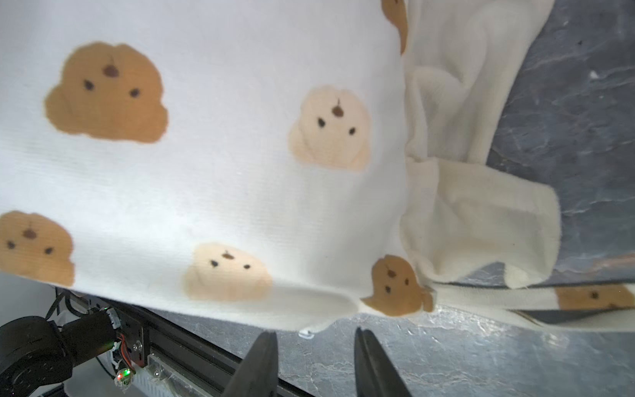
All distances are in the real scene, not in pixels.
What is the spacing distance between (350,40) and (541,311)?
0.180 meters

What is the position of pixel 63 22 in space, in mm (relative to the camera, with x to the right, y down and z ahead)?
(-70, -45, 70)

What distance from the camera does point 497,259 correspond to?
0.525 ft

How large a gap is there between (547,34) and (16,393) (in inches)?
24.82

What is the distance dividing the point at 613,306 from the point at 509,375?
6.9 centimetres

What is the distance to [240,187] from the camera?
0.294 ft

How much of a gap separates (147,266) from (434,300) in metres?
0.174

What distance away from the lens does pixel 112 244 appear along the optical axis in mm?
87

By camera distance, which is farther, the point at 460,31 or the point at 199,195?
the point at 460,31

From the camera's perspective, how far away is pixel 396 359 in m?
0.207

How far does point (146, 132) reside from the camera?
0.080 m

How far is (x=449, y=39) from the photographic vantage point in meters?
0.162

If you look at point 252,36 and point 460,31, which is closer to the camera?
point 252,36

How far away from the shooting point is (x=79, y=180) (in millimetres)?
78

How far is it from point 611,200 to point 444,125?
9.2 cm

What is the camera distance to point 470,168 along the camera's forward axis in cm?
16.4

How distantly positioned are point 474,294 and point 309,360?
0.157m

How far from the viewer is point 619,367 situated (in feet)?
0.471

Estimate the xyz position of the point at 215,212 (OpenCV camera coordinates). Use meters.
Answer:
(-0.035, 0.004, 0.090)

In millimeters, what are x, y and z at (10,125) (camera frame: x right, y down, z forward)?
(-85, -19, 70)

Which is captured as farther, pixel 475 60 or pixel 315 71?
pixel 475 60
